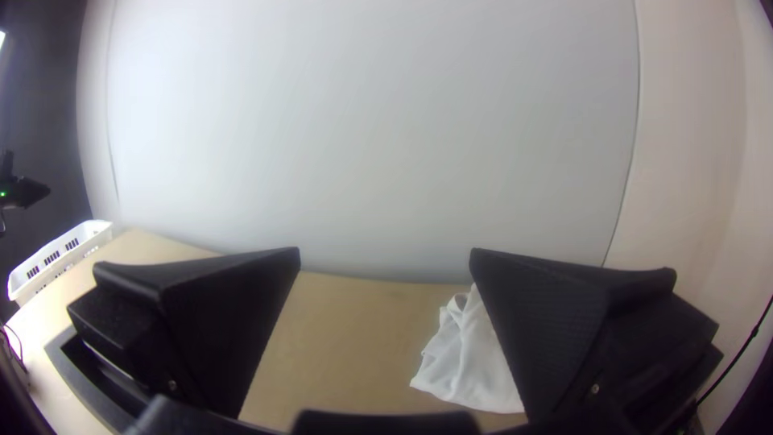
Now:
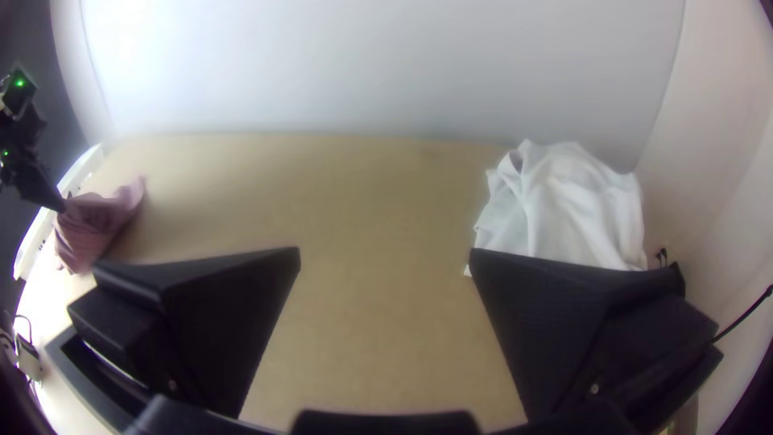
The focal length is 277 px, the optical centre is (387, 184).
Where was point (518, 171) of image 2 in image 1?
[461, 309]
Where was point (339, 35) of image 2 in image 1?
[327, 187]
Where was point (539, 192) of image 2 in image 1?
[475, 327]
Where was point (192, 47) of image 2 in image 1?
[204, 167]
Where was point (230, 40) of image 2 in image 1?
[237, 172]
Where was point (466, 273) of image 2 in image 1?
[412, 384]
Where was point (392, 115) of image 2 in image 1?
[369, 256]
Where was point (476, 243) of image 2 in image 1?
[421, 365]
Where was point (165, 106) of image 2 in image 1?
[173, 209]
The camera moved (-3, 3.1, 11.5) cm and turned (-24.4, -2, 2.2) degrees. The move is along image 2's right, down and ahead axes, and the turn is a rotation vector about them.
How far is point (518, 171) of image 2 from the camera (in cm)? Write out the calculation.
Same point in image 1: (461, 309)
Lens distortion: too large to triangulate
Depth ≈ 32.5 cm
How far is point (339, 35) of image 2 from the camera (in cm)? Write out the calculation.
Same point in image 1: (327, 187)
Lens distortion: too large to triangulate
Depth ≈ 46.2 cm
